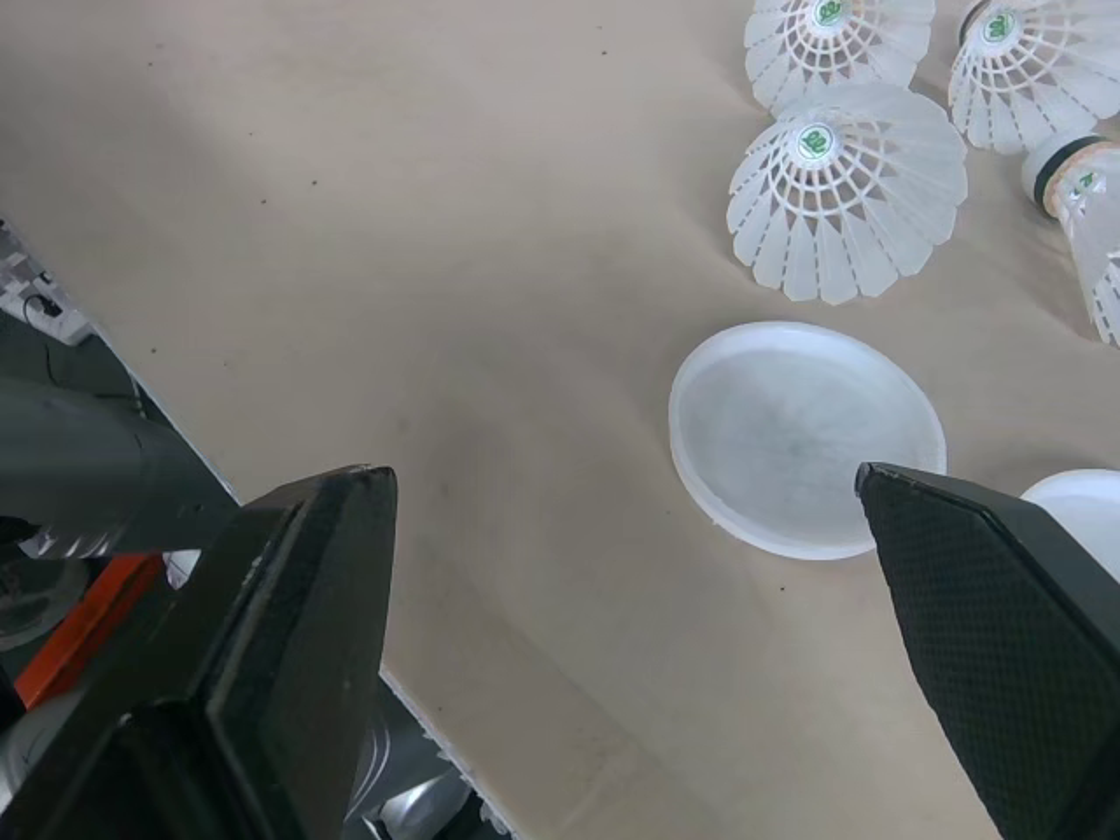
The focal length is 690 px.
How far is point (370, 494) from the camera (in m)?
0.088
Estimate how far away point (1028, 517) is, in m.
0.073
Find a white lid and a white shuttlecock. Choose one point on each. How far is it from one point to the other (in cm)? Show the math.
White lid: pixel (779, 406), depth ~ 17.2 cm
White shuttlecock: pixel (849, 191), depth ~ 21.1 cm
Gap in the image plane ~ 7.6 cm
Depth gap = 21.1 - 17.2 = 3.9 cm
Total distance = sqrt(gap in the image plane**2 + depth gap**2) = sqrt(7.6**2 + 3.9**2) = 8.5 cm
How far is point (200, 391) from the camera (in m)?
0.173
